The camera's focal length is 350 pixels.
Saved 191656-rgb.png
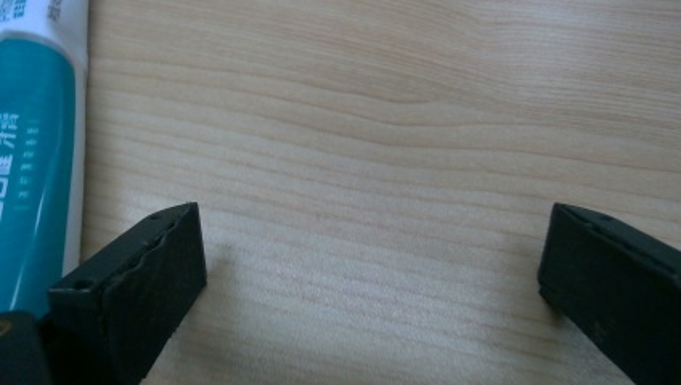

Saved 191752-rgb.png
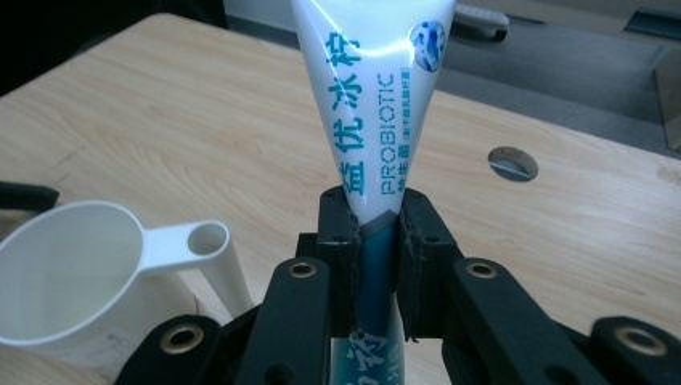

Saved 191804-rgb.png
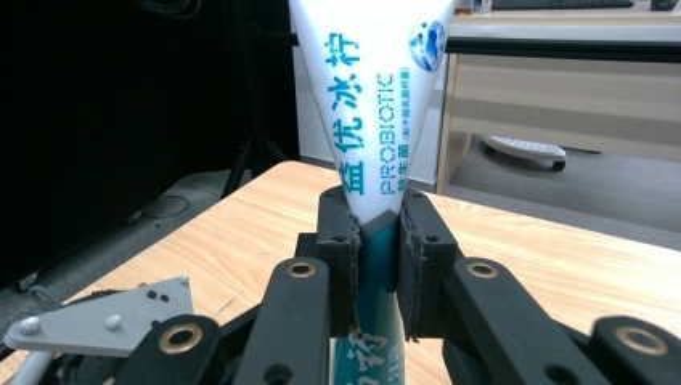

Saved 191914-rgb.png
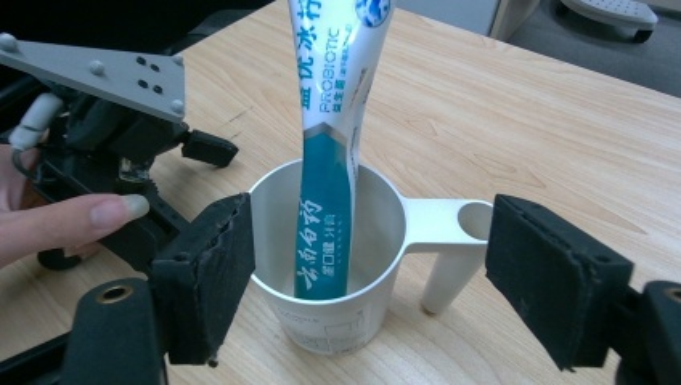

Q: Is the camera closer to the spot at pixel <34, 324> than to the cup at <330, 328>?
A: No
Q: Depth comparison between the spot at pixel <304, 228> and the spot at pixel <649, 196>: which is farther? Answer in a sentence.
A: Ranking the spot at pixel <304, 228> and the spot at pixel <649, 196> by depth, the farther comes out as the spot at pixel <649, 196>.
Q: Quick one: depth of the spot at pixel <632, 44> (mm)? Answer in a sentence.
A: The range from the camera to the spot at pixel <632, 44> is 1445 millimeters.
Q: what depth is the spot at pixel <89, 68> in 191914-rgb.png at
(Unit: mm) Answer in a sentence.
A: The depth of the spot at pixel <89, 68> in 191914-rgb.png is 148 millimeters.
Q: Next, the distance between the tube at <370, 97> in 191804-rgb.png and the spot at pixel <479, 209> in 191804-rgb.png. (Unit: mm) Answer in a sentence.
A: Measured in 3D, the distance from the tube at <370, 97> in 191804-rgb.png to the spot at pixel <479, 209> in 191804-rgb.png is 411 millimeters.
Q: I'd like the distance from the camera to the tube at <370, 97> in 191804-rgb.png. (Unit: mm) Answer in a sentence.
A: The distance between the lens and the tube at <370, 97> in 191804-rgb.png is 80 millimeters.
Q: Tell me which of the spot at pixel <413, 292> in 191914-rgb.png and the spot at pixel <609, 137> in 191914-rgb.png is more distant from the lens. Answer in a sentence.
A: Given the spot at pixel <413, 292> in 191914-rgb.png and the spot at pixel <609, 137> in 191914-rgb.png, the farther one from the lens is the spot at pixel <609, 137> in 191914-rgb.png.
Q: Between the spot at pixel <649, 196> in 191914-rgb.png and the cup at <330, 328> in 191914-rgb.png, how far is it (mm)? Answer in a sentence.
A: The segment joining the cup at <330, 328> in 191914-rgb.png and the spot at pixel <649, 196> in 191914-rgb.png has a length of 279 millimeters.
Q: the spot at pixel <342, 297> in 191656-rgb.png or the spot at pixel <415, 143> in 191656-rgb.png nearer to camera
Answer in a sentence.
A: For the spot at pixel <342, 297> in 191656-rgb.png versus the spot at pixel <415, 143> in 191656-rgb.png, closer to the camera is the spot at pixel <342, 297> in 191656-rgb.png.
